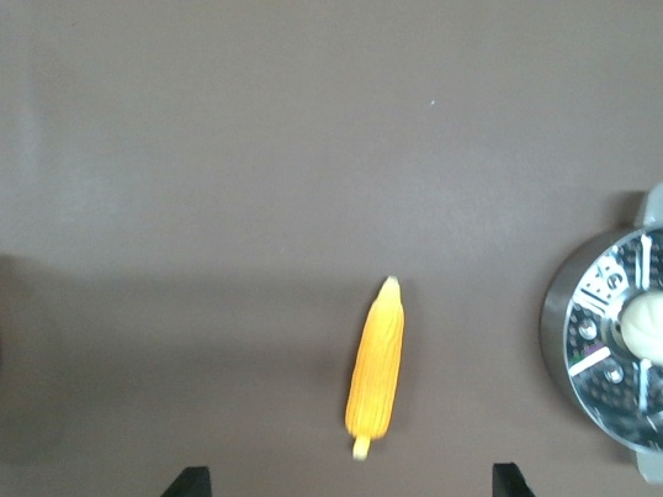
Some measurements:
- Robot, how far forward along the approach axis is the corn from your fingertips? I need it in metres. No need to be exact.
- 0.33 m
